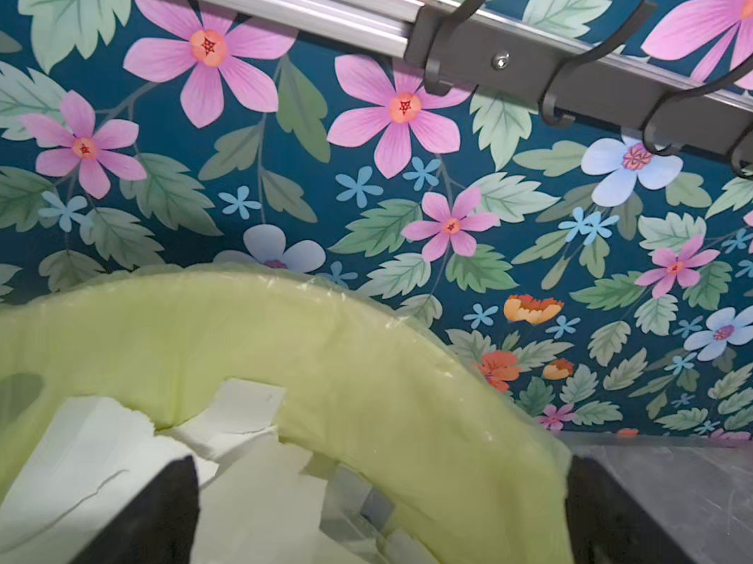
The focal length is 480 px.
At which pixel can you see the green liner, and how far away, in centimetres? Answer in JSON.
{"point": [323, 329], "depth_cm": 23}
